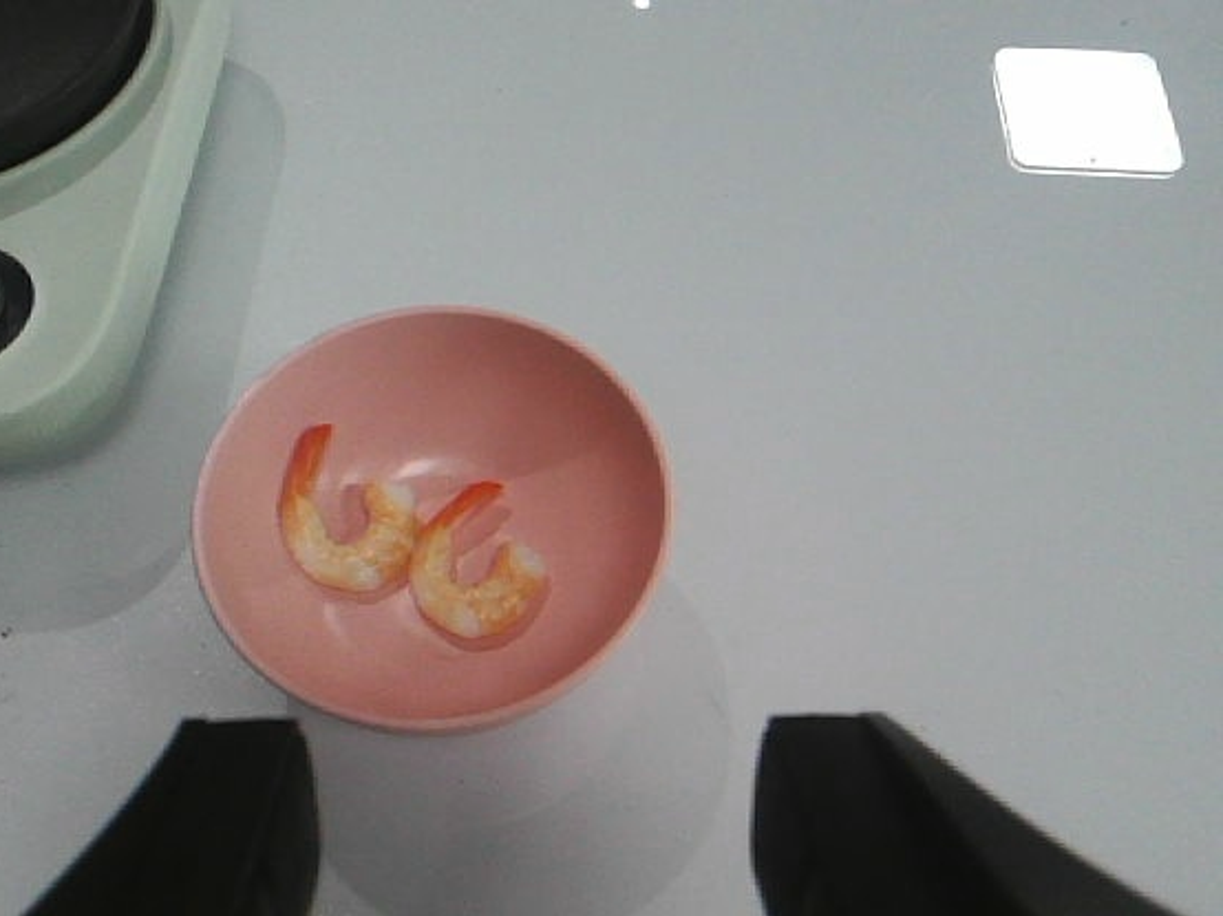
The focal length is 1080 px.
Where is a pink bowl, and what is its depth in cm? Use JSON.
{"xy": [440, 398], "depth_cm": 35.2}
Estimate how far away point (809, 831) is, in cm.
9.6
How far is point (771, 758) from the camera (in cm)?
10.8
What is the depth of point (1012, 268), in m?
0.415
